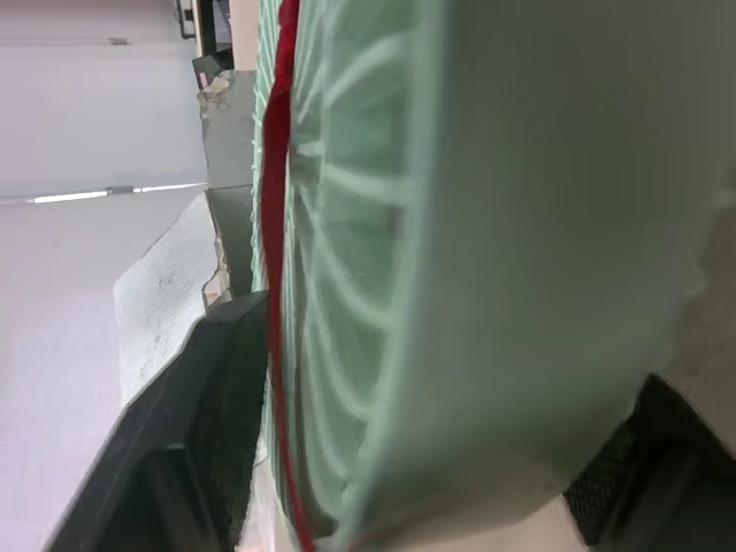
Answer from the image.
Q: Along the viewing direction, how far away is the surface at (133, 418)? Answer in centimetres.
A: 6.1 cm
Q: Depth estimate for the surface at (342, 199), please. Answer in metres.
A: 0.071 m
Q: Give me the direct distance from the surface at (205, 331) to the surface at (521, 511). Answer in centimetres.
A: 5.9 cm
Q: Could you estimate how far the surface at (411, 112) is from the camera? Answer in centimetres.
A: 5.2 cm
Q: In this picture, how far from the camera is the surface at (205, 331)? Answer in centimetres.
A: 7.4 cm
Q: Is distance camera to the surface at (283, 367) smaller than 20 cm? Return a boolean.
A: True
